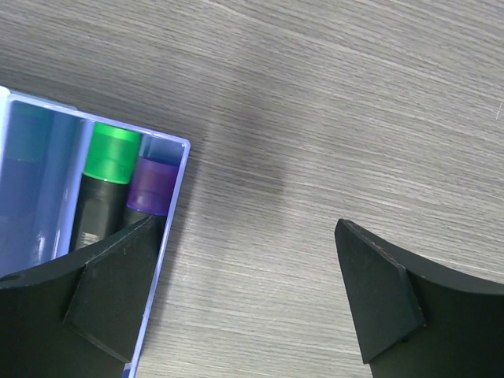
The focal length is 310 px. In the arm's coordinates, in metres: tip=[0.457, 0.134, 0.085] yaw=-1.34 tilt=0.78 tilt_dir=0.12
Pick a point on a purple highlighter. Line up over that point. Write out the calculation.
Purple highlighter: at (154, 177)
Where the gripper would land: (238, 204)
Offset right in the picture ≈ -0.050 m
Offset up in the picture ≈ 0.021 m
Picture right, in the arm's axes = (cos(yaw), sin(yaw)) = (cos(-1.34), sin(-1.34)) = (0.229, -0.973)
Picture up, in the arm's axes = (-sin(yaw), cos(yaw)) = (0.973, 0.229)
Move = offset right × picture right + offset up × picture up = -0.050 × (0.229, -0.973) + 0.021 × (0.973, 0.229) = (0.009, 0.053) m
Goal = tip + move = (0.457, 0.134) + (0.009, 0.053) = (0.466, 0.187) m
Distance to move = √(0.009² + 0.053²) = 0.054 m
Lined up before the move (within 0.02 m)? 0.054 ≥ 0.02, so no
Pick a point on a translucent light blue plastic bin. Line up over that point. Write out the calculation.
Translucent light blue plastic bin: at (57, 167)
Where the gripper would land: (238, 204)
Offset right in the picture ≈ -0.112 m
Offset up in the picture ≈ 0.026 m
Picture right, in the arm's axes = (cos(yaw), sin(yaw)) = (cos(-1.34), sin(-1.34)) = (0.229, -0.973)
Picture up, in the arm's axes = (-sin(yaw), cos(yaw)) = (0.973, 0.229)
Move = offset right × picture right + offset up × picture up = -0.112 × (0.229, -0.973) + 0.026 × (0.973, 0.229) = (0.000, 0.115) m
Goal = tip + move = (0.457, 0.134) + (0.000, 0.115) = (0.457, 0.249) m
Distance to move = √(0.000² + 0.115²) = 0.115 m
Lined up before the move (within 0.02 m)? 0.115 ≥ 0.02, so no
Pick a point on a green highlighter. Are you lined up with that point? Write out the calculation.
Green highlighter: at (114, 146)
Where the gripper would land: (238, 204)
Offset right in the picture ≈ -0.071 m
Offset up in the picture ≈ 0.038 m
Picture right, in the arm's axes = (cos(yaw), sin(yaw)) = (cos(-1.34), sin(-1.34)) = (0.229, -0.973)
Picture up, in the arm's axes = (-sin(yaw), cos(yaw)) = (0.973, 0.229)
Move = offset right × picture right + offset up × picture up = -0.071 × (0.229, -0.973) + 0.038 × (0.973, 0.229) = (0.021, 0.078) m
Goal = tip + move = (0.457, 0.134) + (0.021, 0.078) = (0.478, 0.212) m
Distance to move = √(0.021² + 0.078²) = 0.081 m
Lined up (within 0.02 m)? 0.081 ≥ 0.02, so no
